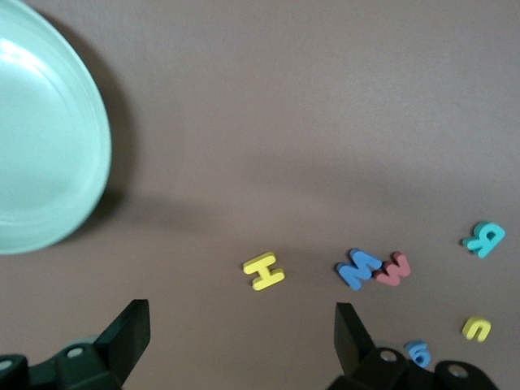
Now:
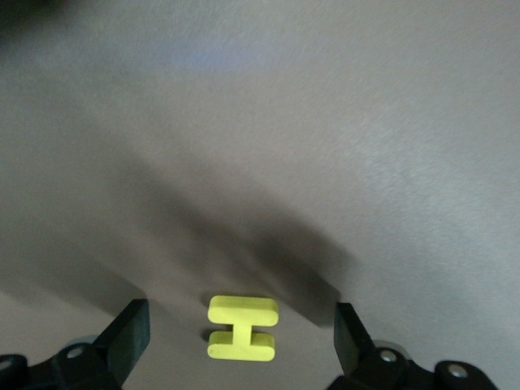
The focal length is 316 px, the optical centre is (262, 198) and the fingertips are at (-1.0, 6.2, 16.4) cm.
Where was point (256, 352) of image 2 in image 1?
[274, 277]
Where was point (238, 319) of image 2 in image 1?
[258, 267]
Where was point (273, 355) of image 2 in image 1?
[283, 275]
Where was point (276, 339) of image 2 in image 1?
[282, 268]
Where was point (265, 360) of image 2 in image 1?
[281, 279]
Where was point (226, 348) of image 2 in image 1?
[261, 282]
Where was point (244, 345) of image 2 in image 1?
[267, 277]
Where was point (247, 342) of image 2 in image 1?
[268, 275]
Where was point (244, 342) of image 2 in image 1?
[266, 275]
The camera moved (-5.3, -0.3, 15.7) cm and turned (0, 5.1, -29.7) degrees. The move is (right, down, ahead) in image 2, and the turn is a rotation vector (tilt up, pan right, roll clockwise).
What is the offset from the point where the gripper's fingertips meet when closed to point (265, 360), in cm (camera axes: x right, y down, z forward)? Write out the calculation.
In image 1: (281, 279)
Lens distortion: small
Corrected for the turn = (281, 279) rotated by (0, -5.1, 29.7) degrees = (211, 271)
Shift in y = 271 − 360 = -89 px
Pixels from centre = 271 − 198 = 73 px
Depth = (focal length × move down − pixels from centre × move ahead) / shift = (316 × (-0.3) − 73 × 15.7) / (-89) = (-94.8 − 1146.1) / (-89) = -1240.9 / (-89) = 13.9 cm
Right of the camera = (x − centre x) × depth / focal length = (265 − 262) × 13.9 / 316 = 0.1 cm
Down from the camera = (y − centre y) × depth / focal length = (360 − 198) × 13.9 / 316 = 7.1 cm
From the fingertips = (right, down, depth) − fingertips = (0.1, 7.1, 13.9) − (-1.0, 6.2, 16.4) = (1.1, 0.9, -2.5) cm
Between the fingers? maybe
